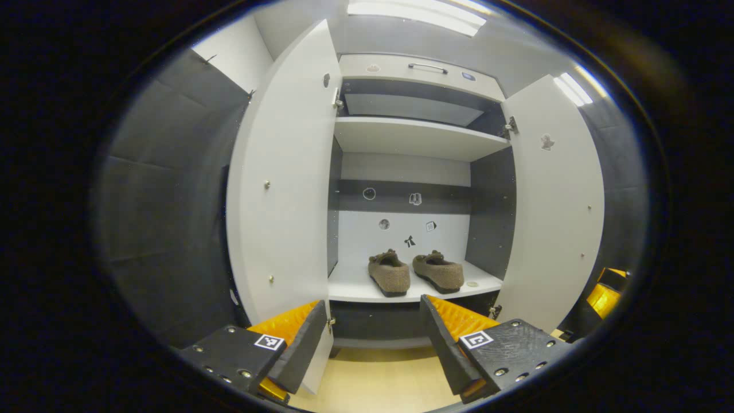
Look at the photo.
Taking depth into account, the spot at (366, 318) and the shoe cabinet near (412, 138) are 66.2 centimetres apart.
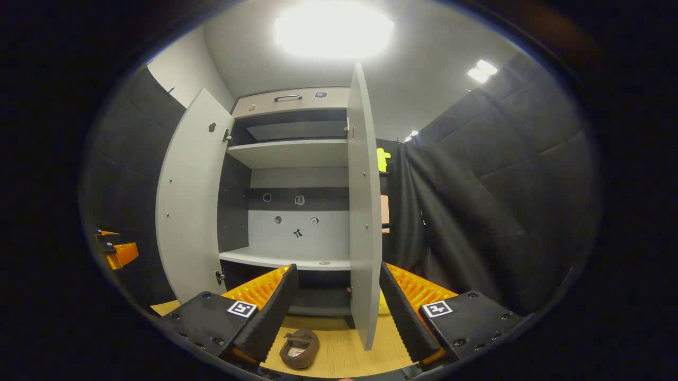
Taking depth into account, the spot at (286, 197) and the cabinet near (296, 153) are 26.1 centimetres apart.
